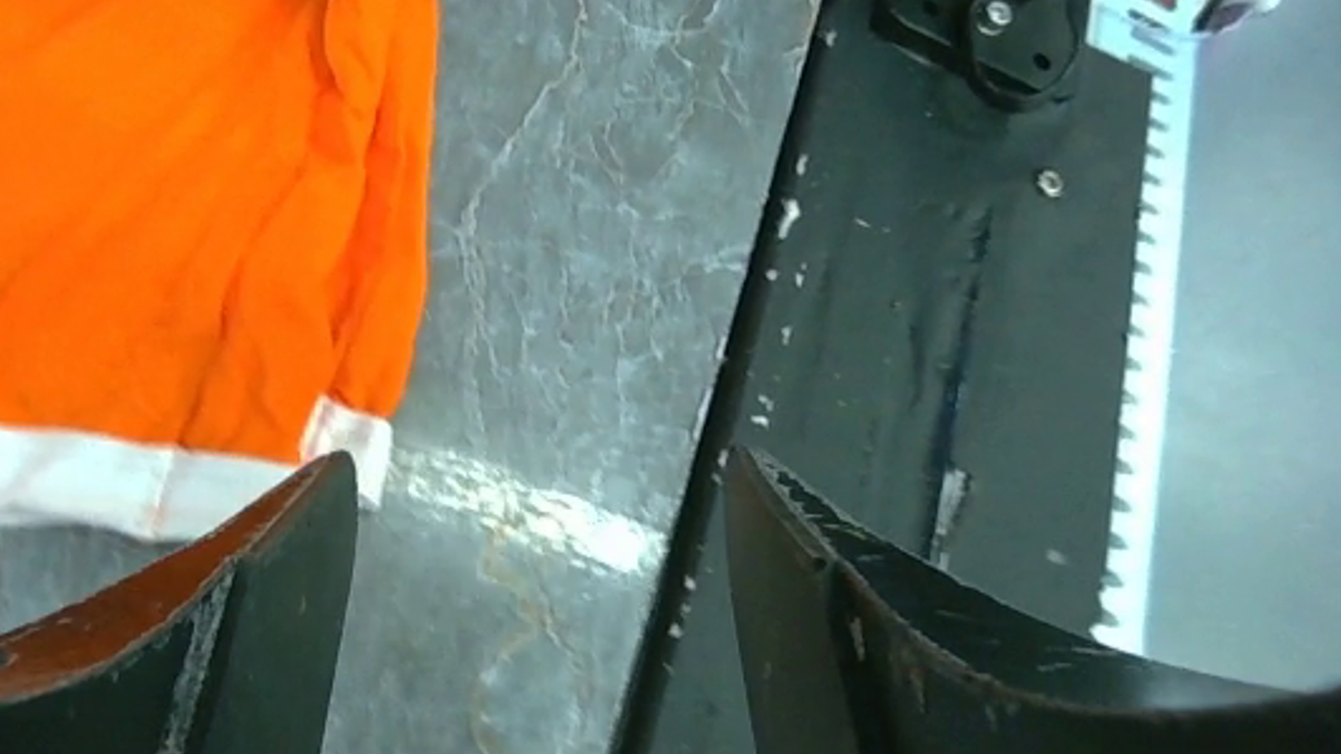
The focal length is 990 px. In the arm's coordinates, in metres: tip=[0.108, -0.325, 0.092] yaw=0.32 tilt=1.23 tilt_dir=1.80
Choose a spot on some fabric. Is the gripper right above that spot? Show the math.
Fabric: at (79, 87)
Where the gripper would land: (460, 555)
Error right in the image ≈ -0.090 m
Error up in the image ≈ 0.094 m
Image right, in the arm's axes = (cos(yaw), sin(yaw)) = (cos(0.32), sin(0.32)) = (0.949, 0.315)
Image up, in the arm's axes = (-sin(yaw), cos(yaw)) = (-0.315, 0.949)
Move = error right × image right + error up × image up = -0.090 × (0.949, 0.315) + 0.094 × (-0.315, 0.949) = (-0.115, 0.061) m
Goal = tip + move = (0.108, -0.325) + (-0.115, 0.061) = (-0.007, -0.264) m
Length of the move = √((-0.115)² + 0.061²) = 0.130 m
Lined up (within 0.02 m)? 0.130 ≥ 0.02, so no
